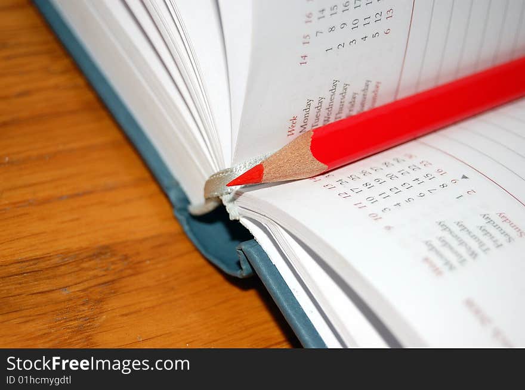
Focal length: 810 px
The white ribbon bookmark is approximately 4 millimetres in width.
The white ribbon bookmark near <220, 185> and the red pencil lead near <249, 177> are 8 millimetres apart.
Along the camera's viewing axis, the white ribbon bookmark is 134 millimetres out.
